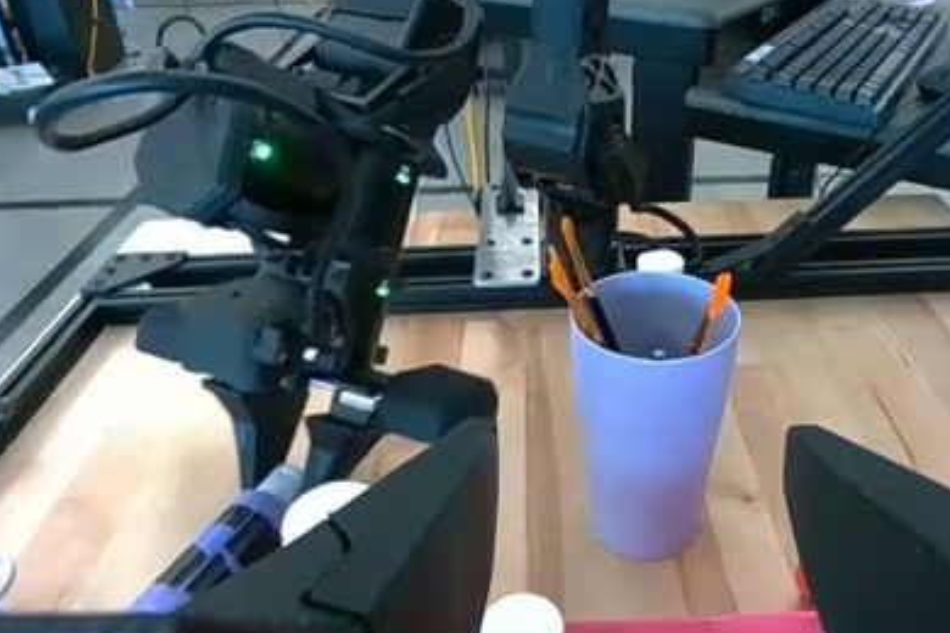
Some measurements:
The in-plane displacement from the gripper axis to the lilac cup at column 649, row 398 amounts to 2.2 cm right and 9.3 cm down.
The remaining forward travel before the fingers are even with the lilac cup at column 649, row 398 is 20.9 cm.
